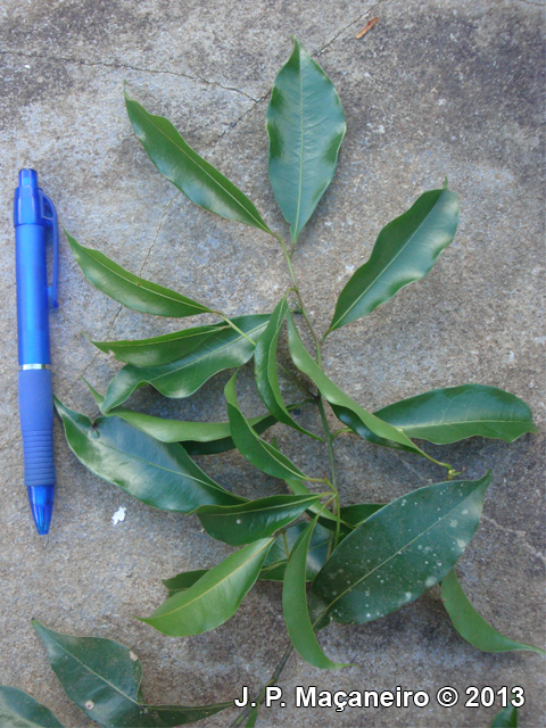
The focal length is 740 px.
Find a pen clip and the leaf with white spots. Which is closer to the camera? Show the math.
Pen clip: at (56, 248), depth ≈ 30.4 cm
Leaf with white spots: at (399, 553), depth ≈ 26.5 cm
Depths: 26.5 < 30.4
Closer: leaf with white spots
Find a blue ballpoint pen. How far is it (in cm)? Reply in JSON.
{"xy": [34, 340], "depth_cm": 29.6}
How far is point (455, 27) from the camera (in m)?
0.31
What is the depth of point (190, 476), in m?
0.28
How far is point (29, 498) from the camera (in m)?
0.30
